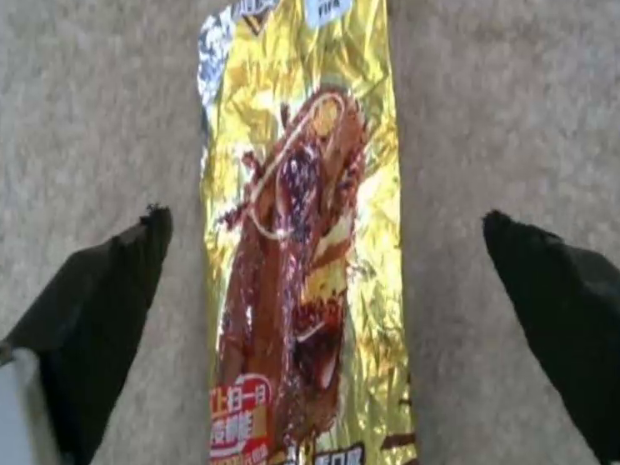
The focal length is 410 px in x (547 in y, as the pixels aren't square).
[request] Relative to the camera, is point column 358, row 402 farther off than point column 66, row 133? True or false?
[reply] false
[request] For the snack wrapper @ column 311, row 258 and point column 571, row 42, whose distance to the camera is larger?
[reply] point column 571, row 42
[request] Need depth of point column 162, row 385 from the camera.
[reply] about 0.139 m
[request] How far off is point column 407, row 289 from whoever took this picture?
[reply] about 0.141 m
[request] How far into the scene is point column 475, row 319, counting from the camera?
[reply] about 0.138 m
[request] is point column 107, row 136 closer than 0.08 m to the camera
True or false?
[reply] false
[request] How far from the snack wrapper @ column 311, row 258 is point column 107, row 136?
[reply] about 0.093 m
